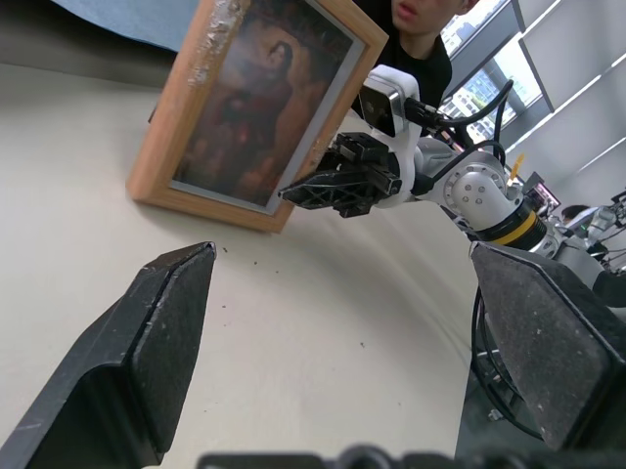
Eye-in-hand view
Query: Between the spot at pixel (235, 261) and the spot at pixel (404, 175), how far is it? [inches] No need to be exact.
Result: ~6 inches
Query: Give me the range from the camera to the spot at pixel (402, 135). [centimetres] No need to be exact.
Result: ~31 centimetres
